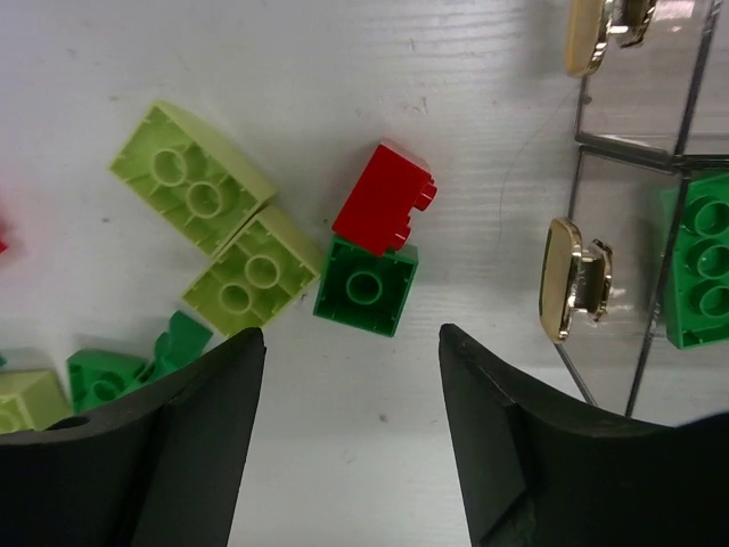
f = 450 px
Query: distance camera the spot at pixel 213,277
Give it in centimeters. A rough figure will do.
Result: From where the picture was taken, the spot at pixel 213,277 is about 17cm away.
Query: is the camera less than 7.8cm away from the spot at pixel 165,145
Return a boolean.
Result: False
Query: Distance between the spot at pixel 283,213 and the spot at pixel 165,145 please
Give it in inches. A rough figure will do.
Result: The distance from the spot at pixel 283,213 to the spot at pixel 165,145 is 2in.
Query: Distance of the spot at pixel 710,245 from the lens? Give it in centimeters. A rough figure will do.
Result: The spot at pixel 710,245 appears at a camera distance of 16cm.
